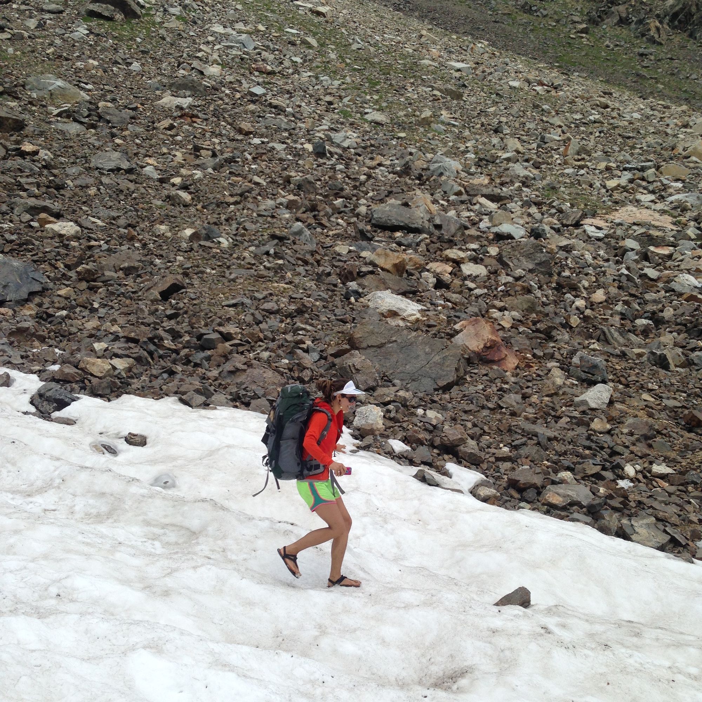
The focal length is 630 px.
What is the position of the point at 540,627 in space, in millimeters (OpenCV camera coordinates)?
(1508, 2201, 5031)

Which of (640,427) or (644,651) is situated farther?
(640,427)

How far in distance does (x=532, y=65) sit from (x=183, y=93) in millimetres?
16241

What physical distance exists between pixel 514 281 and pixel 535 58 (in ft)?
76.5

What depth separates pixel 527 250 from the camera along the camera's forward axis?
1323 cm

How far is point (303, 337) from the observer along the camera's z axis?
10.2 meters

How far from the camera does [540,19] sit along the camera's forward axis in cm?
3584

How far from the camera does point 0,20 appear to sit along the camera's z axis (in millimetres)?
17375

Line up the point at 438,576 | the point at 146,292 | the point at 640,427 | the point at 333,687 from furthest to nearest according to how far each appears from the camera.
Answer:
1. the point at 146,292
2. the point at 640,427
3. the point at 438,576
4. the point at 333,687

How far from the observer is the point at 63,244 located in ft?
37.7

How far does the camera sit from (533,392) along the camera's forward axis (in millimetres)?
9672

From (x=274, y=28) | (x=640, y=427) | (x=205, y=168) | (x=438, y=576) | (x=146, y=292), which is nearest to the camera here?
(x=438, y=576)

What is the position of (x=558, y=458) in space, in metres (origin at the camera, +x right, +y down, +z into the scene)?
(2.77, 1.43, 8.41)

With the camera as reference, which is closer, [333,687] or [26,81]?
[333,687]

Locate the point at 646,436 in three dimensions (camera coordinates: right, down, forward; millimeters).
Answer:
(4111, 1196, 8805)

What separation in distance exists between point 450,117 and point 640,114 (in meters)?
7.65

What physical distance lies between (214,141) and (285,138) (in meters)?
1.96

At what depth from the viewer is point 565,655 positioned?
182 inches

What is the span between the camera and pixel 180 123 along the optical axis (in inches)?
631

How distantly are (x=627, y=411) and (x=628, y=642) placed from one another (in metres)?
4.85

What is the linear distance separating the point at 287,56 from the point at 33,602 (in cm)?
2050

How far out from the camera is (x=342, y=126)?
18047mm

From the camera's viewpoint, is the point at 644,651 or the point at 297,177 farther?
the point at 297,177
